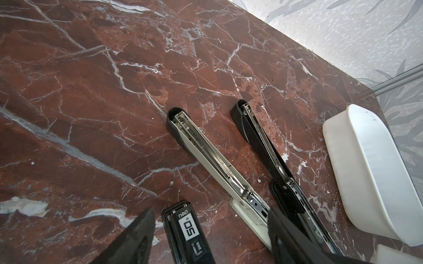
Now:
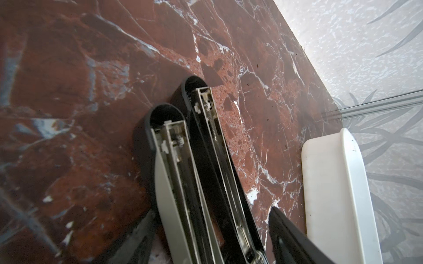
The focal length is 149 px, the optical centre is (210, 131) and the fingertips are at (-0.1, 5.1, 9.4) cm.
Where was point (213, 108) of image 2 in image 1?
[252, 111]
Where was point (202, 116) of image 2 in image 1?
[247, 116]
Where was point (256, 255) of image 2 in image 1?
[289, 179]
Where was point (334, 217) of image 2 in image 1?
[352, 167]
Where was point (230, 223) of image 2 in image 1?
[271, 162]
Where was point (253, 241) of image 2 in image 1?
[287, 173]
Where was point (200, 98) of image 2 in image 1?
[245, 108]
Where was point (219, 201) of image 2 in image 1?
[263, 153]
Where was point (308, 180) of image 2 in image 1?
[330, 147]
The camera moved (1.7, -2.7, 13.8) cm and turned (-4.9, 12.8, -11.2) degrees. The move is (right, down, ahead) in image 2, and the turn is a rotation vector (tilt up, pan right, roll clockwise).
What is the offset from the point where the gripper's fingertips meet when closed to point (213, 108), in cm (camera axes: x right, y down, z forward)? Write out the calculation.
Same point in image 1: (252, 111)
Lens distortion: small
With the camera's turn undone = (252, 111) rotated by (4.9, -12.8, 11.2) degrees = (222, 104)
Parallax in x = 222 - 213 = 9 px, too small to triangulate
Depth ≈ 10.9 cm
Right of the camera = (x - centre x) · depth / focal length = (213 - 210) · 10.9 / 149 = 0.2 cm
Down from the camera = (y - centre y) · depth / focal length = (108 - 131) · 10.9 / 149 = -1.7 cm
From the fingertips = (right, down, depth) - fingertips = (0.2, -1.7, 10.9) - (-0.1, 5.1, 9.4) = (0.3, -6.8, 1.5) cm
Between the fingers? no
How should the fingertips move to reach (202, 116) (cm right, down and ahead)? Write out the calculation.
Same point in image 1: (247, 116)
Lens distortion: small
With the camera's turn undone = (247, 116) rotated by (4.9, -12.8, 11.2) degrees = (217, 108)
Parallax in x = 217 - 202 = 15 px
Pixels from centre = 217 - 210 = 7 px
Depth = (focal length · move right - pixels from centre · move ahead) / parallax = (149 · 1.7 - 7 · 13.8) / 15 = (253.3 - 96.6) / 15 = 156.7 / 15 = 10.4 cm
Right of the camera ≈ -0.6 cm
Down from the camera ≈ -0.9 cm
From the fingertips = (right, down, depth) - fingertips = (-0.6, -0.9, 10.4) - (-0.1, 5.1, 9.4) = (-0.5, -6.0, 1.0) cm
Between the fingers? no
